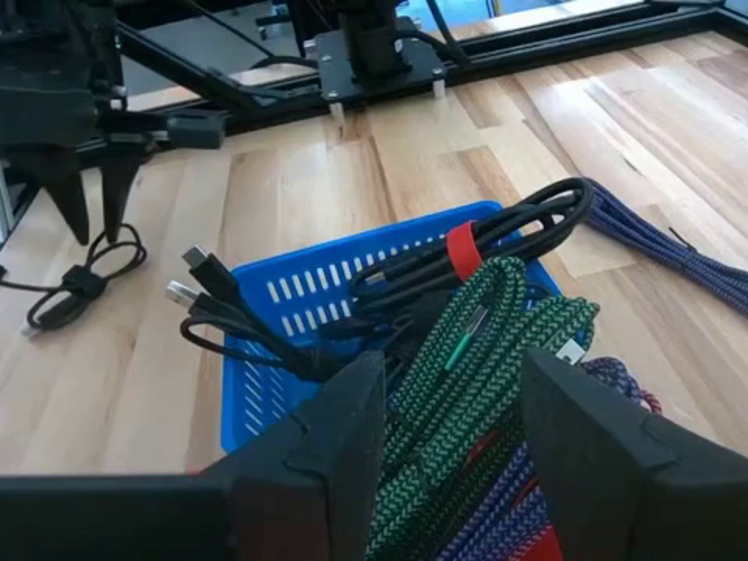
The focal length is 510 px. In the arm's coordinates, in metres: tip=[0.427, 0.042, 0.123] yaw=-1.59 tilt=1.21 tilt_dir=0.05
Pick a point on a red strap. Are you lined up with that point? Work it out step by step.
Red strap: pixel (463, 251)
Where the gripper would land if lowered vertically: (477, 506)
Error right in the image: about 0.005 m (measured parallel to the ground, though from here the point appears left of the landing spot)
Error up in the image: about 0.114 m
Image right, in the arm's axes = (cos(yaw), sin(yaw)) = (cos(-1.59), sin(-1.59)) = (-0.019, -1.000)
Image up, in the arm's axes = (-sin(yaw), cos(yaw)) = (1.000, -0.019)
Move = error right * image right + error up * image up = 0.005 * (-0.019, -1.000) + 0.114 * (1.000, -0.019) = (0.114, -0.007) m
Goal = tip + move = (0.427, 0.042) + (0.114, -0.007) = (0.541, 0.035) m
Distance to move = sqrt(0.114^2 + (-0.007)^2) = 0.114 m
Lined up (within 0.02 m)? 0.114 >= 0.02, so no
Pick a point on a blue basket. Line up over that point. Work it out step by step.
Blue basket: pixel (293, 285)
Where the gripper would land if lowered vertically: (477, 506)
Error right in the image: about -0.088 m
Error up in the image: about 0.133 m
Image right, in the arm's axes = (cos(yaw), sin(yaw)) = (cos(-1.59), sin(-1.59)) = (-0.019, -1.000)
Image up, in the arm's axes = (-sin(yaw), cos(yaw)) = (1.000, -0.019)
Move = error right * image right + error up * image up = -0.088 * (-0.019, -1.000) + 0.133 * (1.000, -0.019) = (0.135, 0.085) m
Goal = tip + move = (0.427, 0.042) + (0.135, 0.085) = (0.562, 0.127) m
Distance to move = sqrt(0.135^2 + 0.085^2) = 0.160 m
Lined up before the move (within 0.02 m)? 0.160 >= 0.02, so no
